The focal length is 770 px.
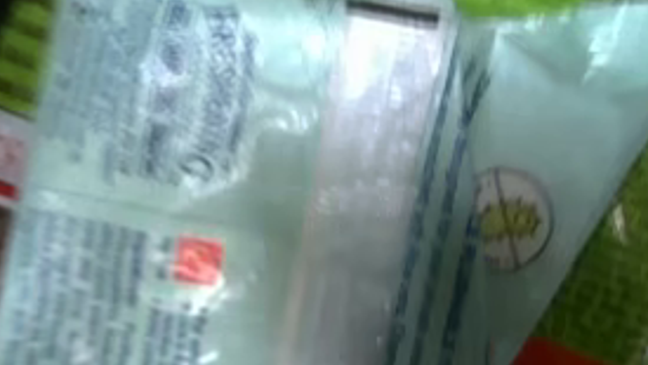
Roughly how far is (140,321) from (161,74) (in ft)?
0.10

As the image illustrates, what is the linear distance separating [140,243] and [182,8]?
0.03m

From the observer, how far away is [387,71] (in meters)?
0.09

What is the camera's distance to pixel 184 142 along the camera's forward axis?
9.2cm

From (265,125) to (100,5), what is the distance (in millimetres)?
25

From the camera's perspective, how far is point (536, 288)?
0.10m

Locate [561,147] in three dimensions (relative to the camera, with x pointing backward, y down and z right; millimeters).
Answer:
(-99, -4, 31)

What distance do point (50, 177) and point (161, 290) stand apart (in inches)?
0.76

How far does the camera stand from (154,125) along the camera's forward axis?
0.09 m

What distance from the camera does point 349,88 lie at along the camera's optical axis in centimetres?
9.1

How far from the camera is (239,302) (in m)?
0.09

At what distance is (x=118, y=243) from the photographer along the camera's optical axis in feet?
0.30

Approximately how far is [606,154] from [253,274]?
49 mm

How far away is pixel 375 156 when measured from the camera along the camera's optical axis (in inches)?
3.61

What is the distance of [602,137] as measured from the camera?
0.326ft

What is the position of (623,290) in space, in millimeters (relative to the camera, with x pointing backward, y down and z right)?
(-110, 16, 44)

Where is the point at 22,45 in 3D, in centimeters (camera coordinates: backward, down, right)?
(-11.7, -2.0, -4.5)
